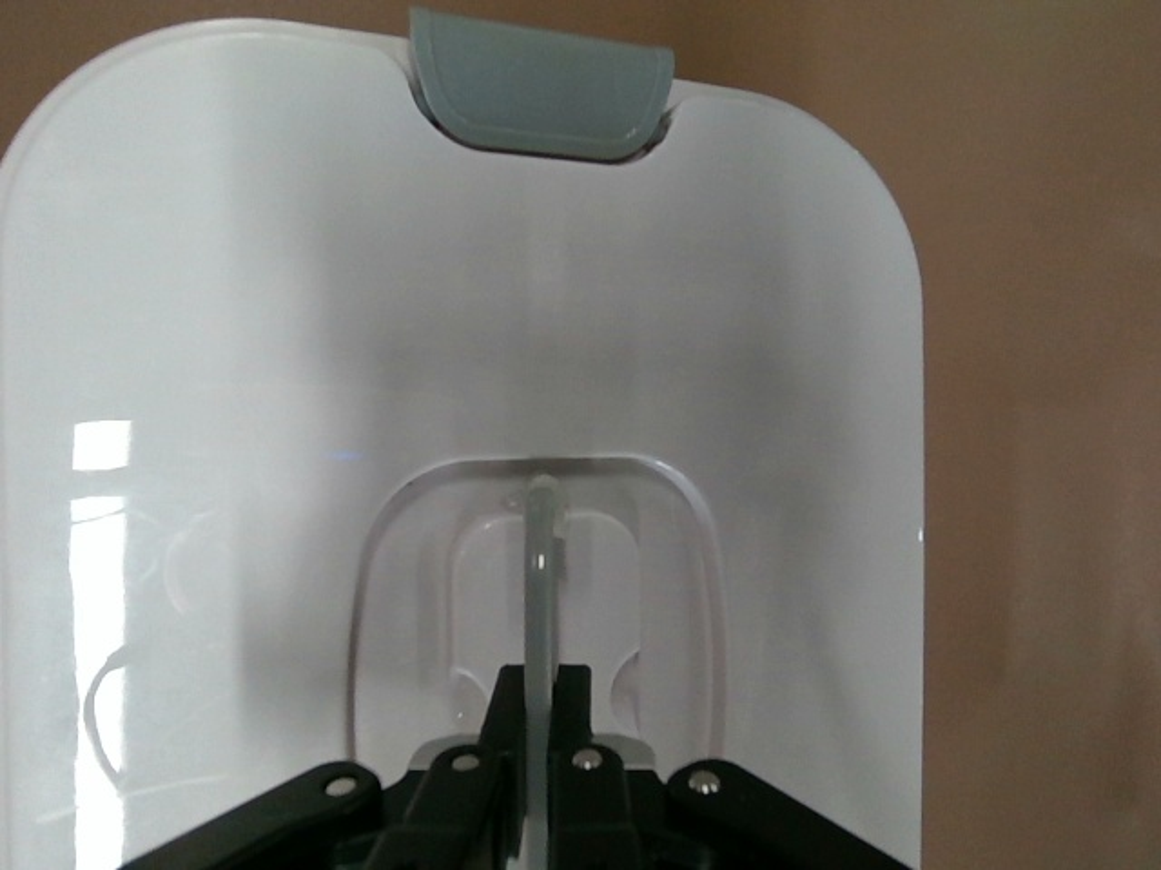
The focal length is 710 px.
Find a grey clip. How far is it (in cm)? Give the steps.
Position in the image: (501, 86)
Edges: (415, 72), (660, 113)
Apparent size = √((660 - 415)² + (113 - 72)²) = 248 px
True size ≈ 6.7 cm
Distance from the camera = focal length × true size / apparent size = 710 × 6.7 / 248 = 19.2 cm
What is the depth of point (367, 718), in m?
0.19
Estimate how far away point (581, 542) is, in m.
0.21
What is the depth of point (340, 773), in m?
0.11
